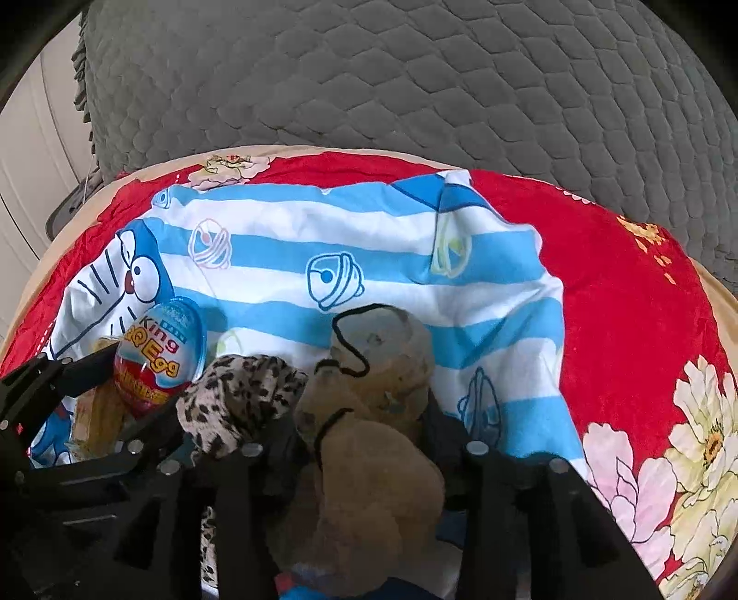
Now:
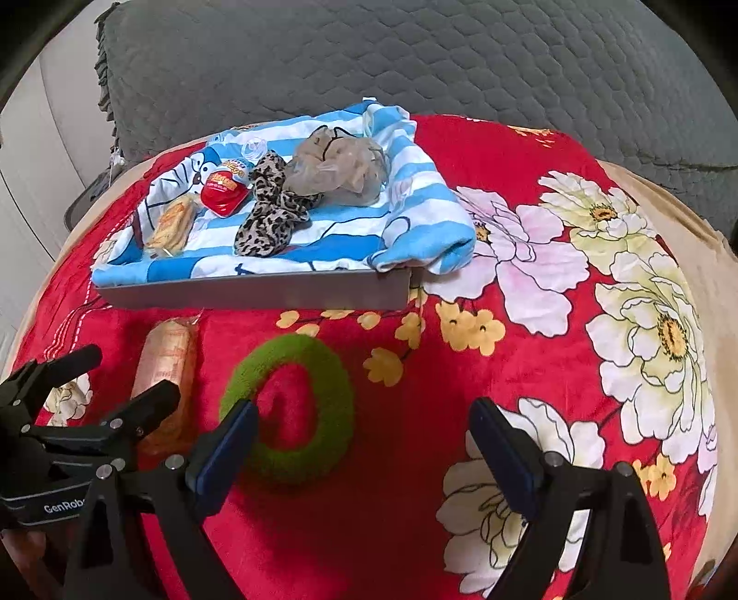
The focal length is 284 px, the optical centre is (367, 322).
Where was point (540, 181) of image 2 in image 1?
[675, 396]
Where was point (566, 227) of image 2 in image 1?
[676, 496]
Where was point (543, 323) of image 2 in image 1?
out of view
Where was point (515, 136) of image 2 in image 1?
[639, 256]
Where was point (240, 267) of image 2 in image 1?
out of view
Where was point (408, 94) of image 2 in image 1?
[479, 130]
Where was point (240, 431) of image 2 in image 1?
on the gripper
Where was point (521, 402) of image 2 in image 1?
out of view
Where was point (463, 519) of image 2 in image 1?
out of view
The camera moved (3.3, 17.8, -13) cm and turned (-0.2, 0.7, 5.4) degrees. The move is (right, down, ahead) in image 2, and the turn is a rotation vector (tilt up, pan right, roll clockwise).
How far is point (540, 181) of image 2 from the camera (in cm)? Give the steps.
Same point in image 1: (675, 396)
Lens distortion: too large to triangulate
Estimated depth ≈ 23.3 cm
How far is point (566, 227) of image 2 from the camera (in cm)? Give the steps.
Same point in image 1: (676, 496)
Lens distortion: too large to triangulate
Estimated depth ≈ 19.6 cm
